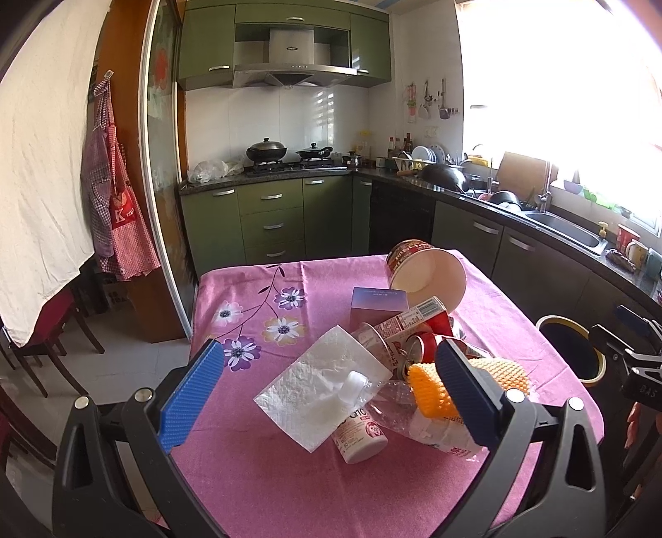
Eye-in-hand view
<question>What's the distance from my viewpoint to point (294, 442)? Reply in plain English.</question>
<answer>Point (294, 442) sits 9.1 in from the camera.</answer>
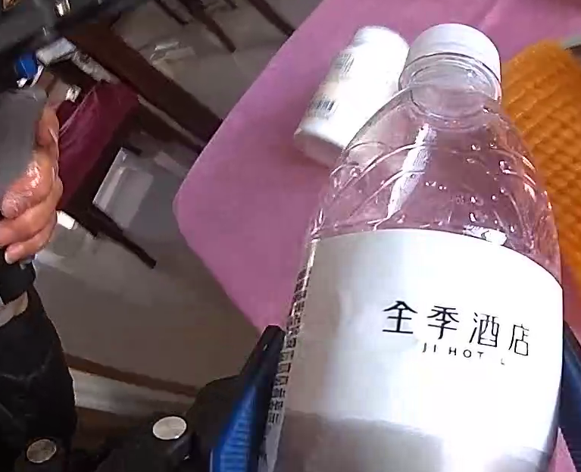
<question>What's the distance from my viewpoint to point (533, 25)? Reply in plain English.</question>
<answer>Point (533, 25) sits 8.9 in from the camera.</answer>
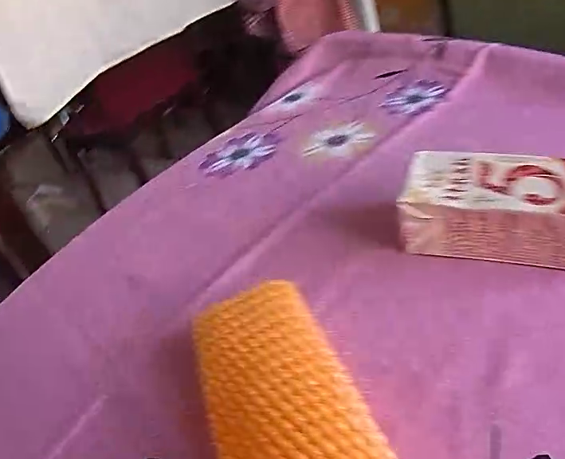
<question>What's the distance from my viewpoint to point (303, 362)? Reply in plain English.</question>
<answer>Point (303, 362) sits 7.4 in from the camera.</answer>
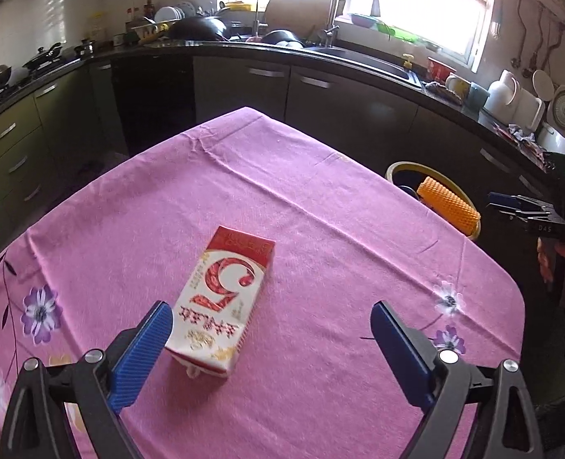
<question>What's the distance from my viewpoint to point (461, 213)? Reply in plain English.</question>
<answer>Point (461, 213) sits 15.4 in from the camera.</answer>
